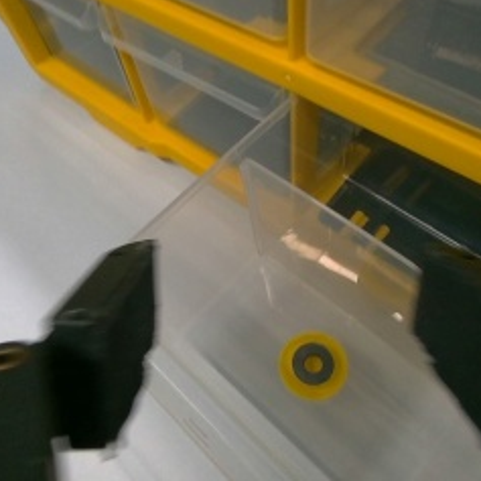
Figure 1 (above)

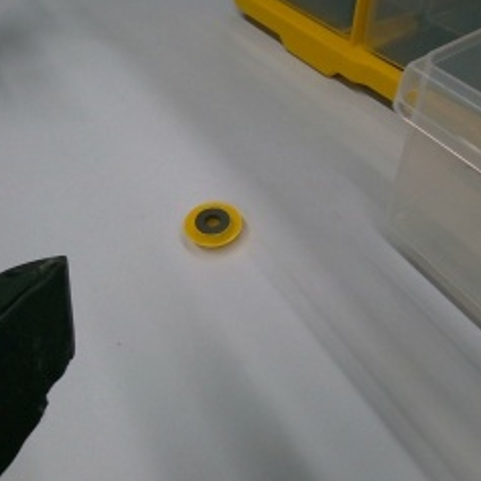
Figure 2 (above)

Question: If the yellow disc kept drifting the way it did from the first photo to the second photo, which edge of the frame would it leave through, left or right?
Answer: left

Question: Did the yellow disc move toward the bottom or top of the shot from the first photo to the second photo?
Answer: top

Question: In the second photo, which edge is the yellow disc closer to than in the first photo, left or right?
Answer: left

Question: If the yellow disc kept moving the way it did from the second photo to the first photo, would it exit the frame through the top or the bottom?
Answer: the bottom

